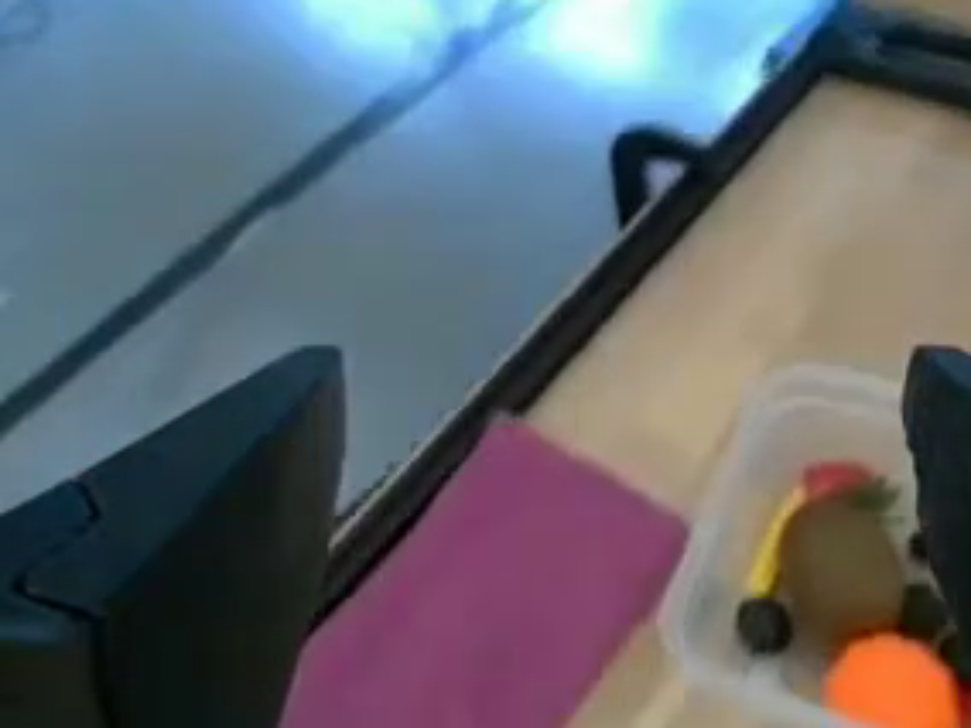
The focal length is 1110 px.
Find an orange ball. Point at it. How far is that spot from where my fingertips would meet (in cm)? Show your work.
Where the fingertips would meet: pixel (632, 405), depth ~ 11.0 cm
Orange ball: pixel (887, 681), depth ~ 43.5 cm
Ahead = object depth - fingertip depth = 43.5 - 11.0 = 32.5 cm
Right of the fingertips ~ 13.1 cm
Down from the fingertips ~ 16.7 cm
Straight-line distance = sqrt(ahead**2 + right**2 + down**2) = sqrt(32.5**2 + 13.1**2 + 16.7**2) = 38.8 cm
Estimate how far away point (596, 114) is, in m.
2.436
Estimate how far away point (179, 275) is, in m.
2.211
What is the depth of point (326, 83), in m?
2.688
